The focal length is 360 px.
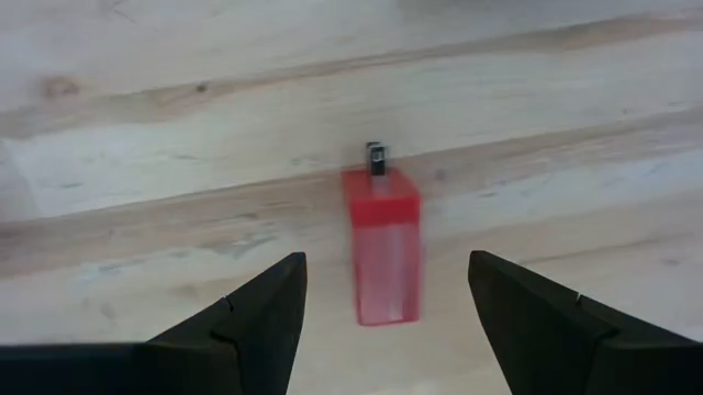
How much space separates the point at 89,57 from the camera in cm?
14.5

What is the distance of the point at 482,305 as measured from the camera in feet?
0.320

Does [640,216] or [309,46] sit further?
[640,216]

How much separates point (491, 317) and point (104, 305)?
0.186 metres

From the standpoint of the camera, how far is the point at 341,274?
18.7 cm

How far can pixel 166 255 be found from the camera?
175mm

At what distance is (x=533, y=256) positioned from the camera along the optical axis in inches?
7.68

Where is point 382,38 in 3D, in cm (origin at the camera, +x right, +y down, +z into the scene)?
(1.2, -7.1, 15.4)

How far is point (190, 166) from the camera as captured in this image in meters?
0.163

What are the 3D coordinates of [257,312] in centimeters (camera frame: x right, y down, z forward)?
(-1.8, 2.1, 6.8)

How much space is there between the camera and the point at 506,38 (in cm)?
15.9

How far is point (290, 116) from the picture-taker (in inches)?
6.30

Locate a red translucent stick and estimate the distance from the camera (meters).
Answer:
[382,246], 0.134 meters

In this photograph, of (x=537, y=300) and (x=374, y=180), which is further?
(x=374, y=180)

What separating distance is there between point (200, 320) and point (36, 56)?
0.151 m

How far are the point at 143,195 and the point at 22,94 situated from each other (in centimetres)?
6.0

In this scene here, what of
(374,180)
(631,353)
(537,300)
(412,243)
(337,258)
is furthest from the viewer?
(337,258)

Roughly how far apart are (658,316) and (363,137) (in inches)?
8.47
